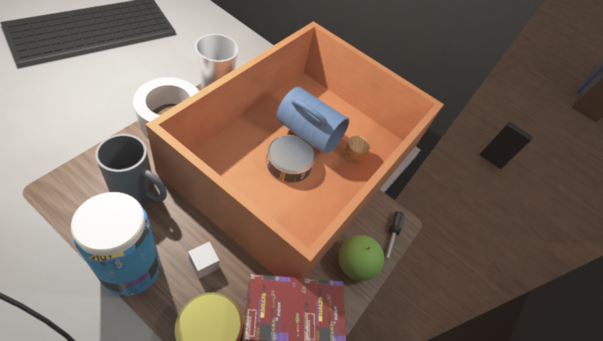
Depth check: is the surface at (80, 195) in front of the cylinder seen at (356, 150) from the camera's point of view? Yep
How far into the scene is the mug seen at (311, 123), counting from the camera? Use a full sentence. The distance from the camera to the mug seen at (311, 123) is 65.4 cm.
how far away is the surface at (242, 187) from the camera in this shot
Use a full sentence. The range from the camera to the surface at (242, 187) is 65.3 cm.
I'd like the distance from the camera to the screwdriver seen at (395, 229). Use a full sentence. The camera's distance to the screwdriver seen at (395, 229) comes out to 64.2 cm.
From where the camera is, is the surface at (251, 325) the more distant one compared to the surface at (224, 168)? Nope
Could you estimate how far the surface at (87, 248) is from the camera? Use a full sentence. The surface at (87, 248) has a depth from the camera of 40.5 cm.
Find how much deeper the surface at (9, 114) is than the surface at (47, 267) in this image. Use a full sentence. Along the depth axis, the surface at (9, 114) lies beyond the surface at (47, 267) by 12.7 cm.
